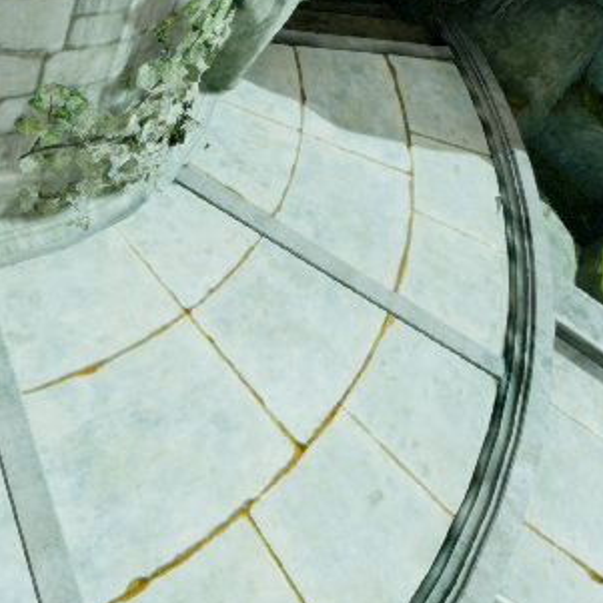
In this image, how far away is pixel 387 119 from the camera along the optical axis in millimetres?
7673

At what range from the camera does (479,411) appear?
637 centimetres

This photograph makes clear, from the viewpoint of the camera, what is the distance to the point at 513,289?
7.25 metres

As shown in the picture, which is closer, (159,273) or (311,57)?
(159,273)

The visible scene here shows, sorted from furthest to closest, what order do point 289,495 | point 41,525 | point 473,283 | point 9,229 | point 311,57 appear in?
point 311,57
point 473,283
point 289,495
point 9,229
point 41,525

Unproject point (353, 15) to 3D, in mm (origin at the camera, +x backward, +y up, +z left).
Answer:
(-8546, 4055, -739)

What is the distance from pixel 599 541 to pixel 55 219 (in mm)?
5566

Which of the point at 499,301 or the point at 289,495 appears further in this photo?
the point at 499,301

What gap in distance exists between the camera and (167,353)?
5.17 m

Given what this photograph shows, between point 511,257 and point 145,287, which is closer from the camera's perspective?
point 145,287

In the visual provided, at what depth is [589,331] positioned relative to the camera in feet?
24.1

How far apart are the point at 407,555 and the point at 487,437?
1.38 metres

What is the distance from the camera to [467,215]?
753 centimetres

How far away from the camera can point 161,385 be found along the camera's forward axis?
5.05m

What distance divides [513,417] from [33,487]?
420 cm

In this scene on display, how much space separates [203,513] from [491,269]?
4158mm

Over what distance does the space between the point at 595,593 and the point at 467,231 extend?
3.49 m

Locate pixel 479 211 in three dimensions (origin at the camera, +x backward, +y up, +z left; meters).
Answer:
(-7.66, 1.11, -2.08)

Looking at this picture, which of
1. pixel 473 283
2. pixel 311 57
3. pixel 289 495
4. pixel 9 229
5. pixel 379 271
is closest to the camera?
pixel 9 229

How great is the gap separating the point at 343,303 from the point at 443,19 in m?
5.40

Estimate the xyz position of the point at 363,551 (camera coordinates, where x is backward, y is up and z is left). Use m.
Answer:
(-5.28, -1.80, -0.43)

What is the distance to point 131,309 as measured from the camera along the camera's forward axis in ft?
17.0

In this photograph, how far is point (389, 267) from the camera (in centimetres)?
663
